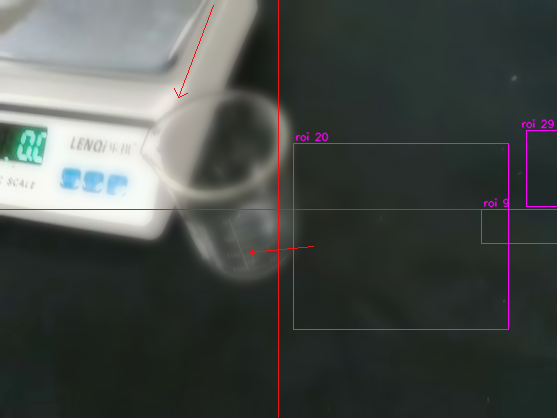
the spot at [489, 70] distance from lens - 15.5 inches
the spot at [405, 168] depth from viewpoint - 13.9 inches
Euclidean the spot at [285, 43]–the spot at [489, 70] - 6.2 inches
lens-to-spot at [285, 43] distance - 17.0 inches
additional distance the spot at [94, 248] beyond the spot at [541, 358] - 2.6 inches
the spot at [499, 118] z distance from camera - 14.5 inches
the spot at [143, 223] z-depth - 12.6 inches
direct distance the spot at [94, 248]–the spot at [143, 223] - 1.9 inches
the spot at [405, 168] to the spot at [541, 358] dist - 5.5 inches
